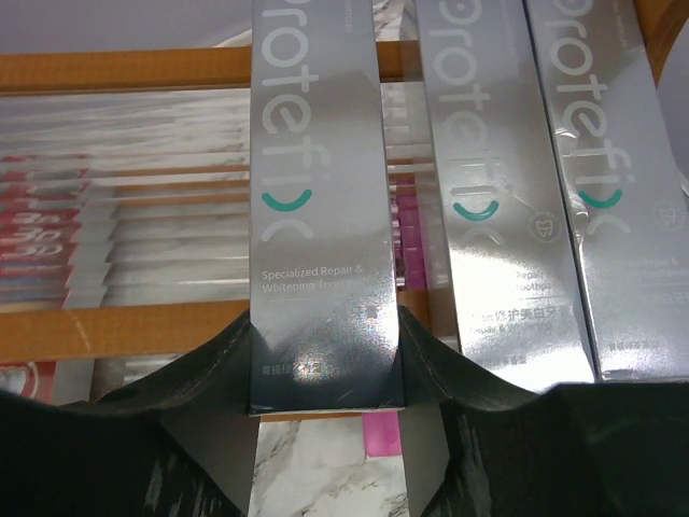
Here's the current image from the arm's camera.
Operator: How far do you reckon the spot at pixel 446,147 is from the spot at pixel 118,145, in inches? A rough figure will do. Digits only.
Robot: 12
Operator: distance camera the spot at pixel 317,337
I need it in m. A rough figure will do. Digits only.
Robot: 0.12
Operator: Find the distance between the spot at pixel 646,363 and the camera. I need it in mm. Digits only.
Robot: 133
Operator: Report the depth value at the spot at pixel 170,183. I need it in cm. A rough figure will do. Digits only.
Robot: 35
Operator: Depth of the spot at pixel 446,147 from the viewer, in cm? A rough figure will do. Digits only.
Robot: 15
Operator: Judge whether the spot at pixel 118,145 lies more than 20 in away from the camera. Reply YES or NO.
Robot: NO.
